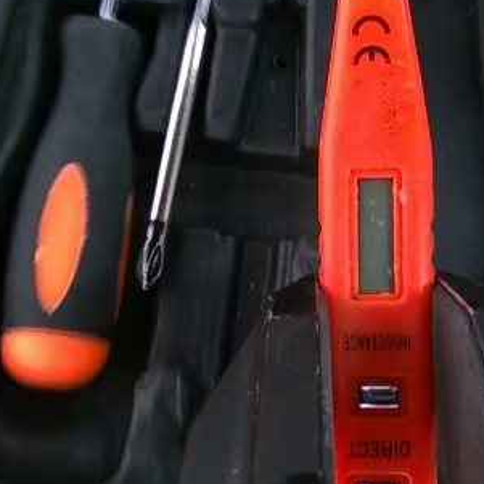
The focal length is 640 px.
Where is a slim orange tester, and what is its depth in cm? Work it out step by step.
Pixel: (377, 221)
Endpoints: (319, 210), (433, 209)
Size in pixels = √((433 − 319)² + (210 − 209)²) = 114 px
Physical size ≈ 1.7 cm
Depth = focal length × physical size ÷ size in pixels = 640 × 1.7 ÷ 114 = 9.5 cm
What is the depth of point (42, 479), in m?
0.113
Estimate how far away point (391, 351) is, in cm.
9.1
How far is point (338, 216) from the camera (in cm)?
9.2
